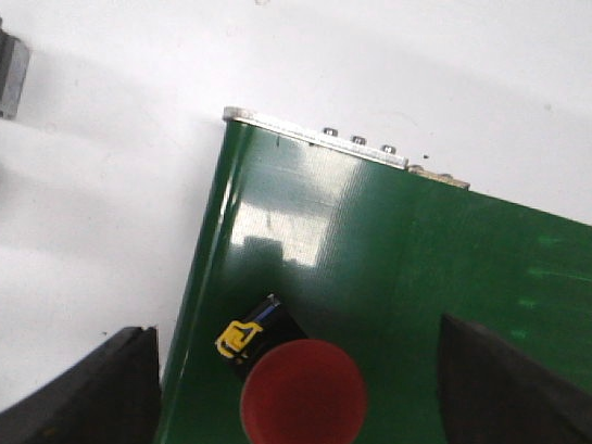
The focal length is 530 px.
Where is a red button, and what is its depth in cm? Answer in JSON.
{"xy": [303, 404], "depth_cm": 16.7}
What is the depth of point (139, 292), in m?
0.283
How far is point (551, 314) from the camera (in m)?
0.257
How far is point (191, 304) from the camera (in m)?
0.225
